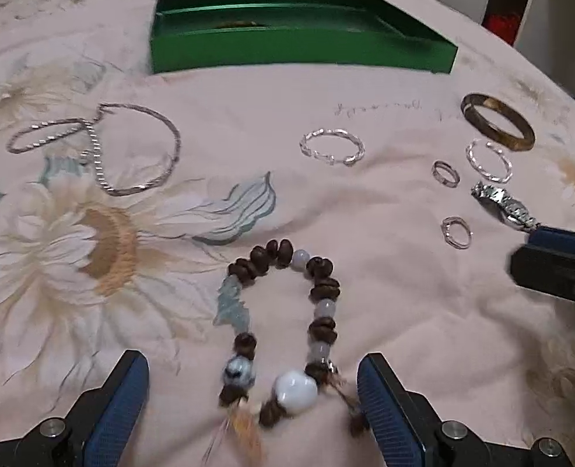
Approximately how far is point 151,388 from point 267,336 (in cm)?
4.7

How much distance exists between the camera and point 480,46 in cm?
43.6

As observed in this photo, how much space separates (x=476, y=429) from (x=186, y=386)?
0.115 m

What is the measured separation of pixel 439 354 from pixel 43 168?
230mm

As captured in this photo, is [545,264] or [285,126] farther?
[285,126]

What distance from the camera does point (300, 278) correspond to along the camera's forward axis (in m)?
0.148

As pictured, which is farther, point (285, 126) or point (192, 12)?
point (192, 12)

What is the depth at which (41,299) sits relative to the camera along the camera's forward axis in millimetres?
123

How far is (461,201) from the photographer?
196 mm

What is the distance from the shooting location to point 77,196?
0.163 meters

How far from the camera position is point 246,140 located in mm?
205

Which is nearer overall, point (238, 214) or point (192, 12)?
point (238, 214)

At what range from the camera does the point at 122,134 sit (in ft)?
0.662

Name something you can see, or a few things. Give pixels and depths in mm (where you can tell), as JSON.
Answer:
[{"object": "green tray", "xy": [291, 53], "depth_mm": 281}, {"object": "beaded bracelet", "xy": [281, 330]}, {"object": "twisted silver bracelet", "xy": [332, 147]}]

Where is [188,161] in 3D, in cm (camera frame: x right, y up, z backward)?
(-5.4, 4.0, -18.9)

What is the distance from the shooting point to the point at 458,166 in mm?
218

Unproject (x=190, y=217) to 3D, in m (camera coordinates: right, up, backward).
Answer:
(-0.044, 0.008, -0.161)

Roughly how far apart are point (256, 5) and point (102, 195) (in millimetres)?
387
